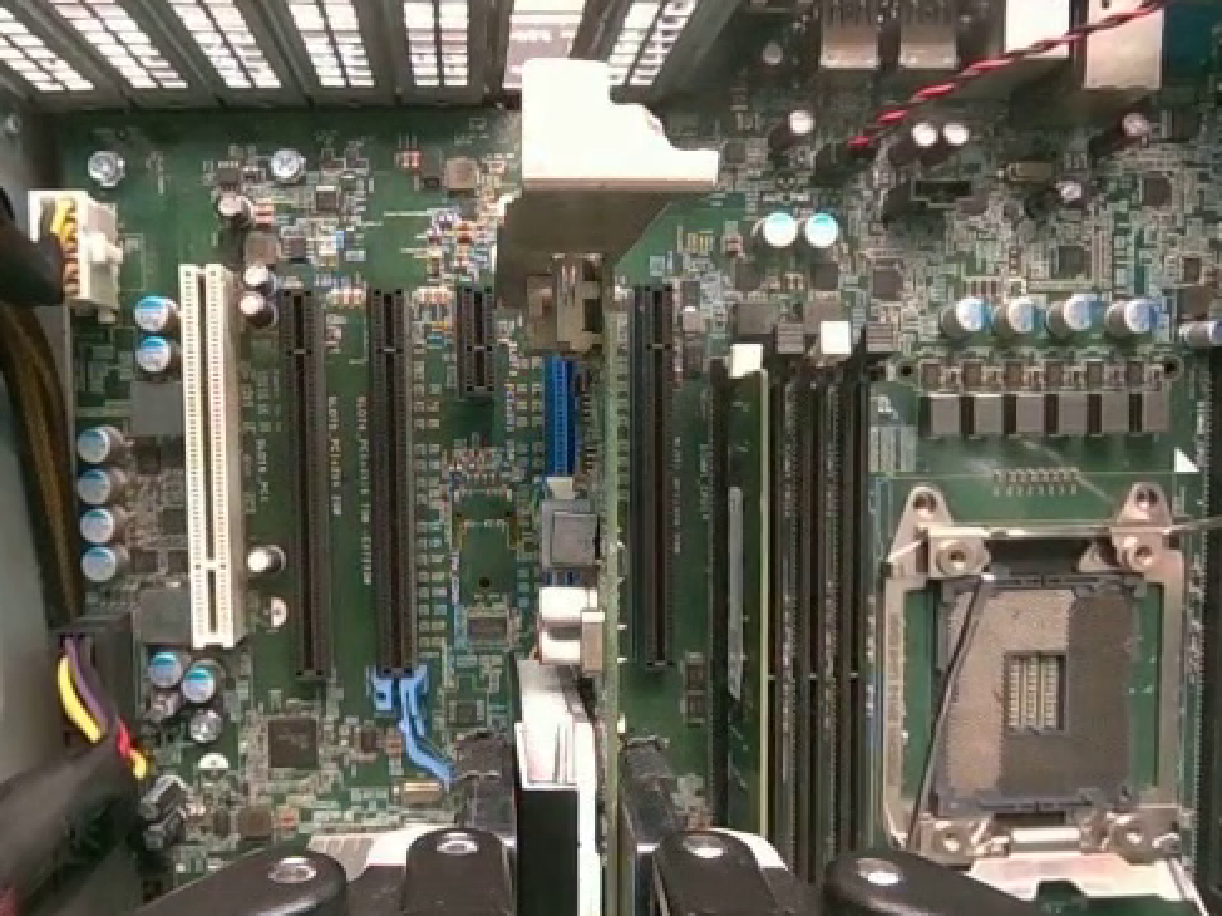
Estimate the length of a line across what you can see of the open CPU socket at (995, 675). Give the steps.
Physical span ≈ 7.6 cm
Opposite edges: (884, 675), (1180, 675)
Apparent span = 1180 − 884 = 296 px
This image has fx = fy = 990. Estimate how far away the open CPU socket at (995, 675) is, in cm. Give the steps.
Depth = focal length × physical span ÷ apparent span = 990 × 7.6 ÷ 296 = 25.4 cm
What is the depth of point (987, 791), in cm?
24.3
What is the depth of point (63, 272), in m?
0.188
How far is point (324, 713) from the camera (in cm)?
23.8
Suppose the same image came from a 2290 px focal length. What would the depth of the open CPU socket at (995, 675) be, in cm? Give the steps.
Depth = focal length × physical span ÷ apparent span = 2290 × 7.6 ÷ 296 = 58.8 cm
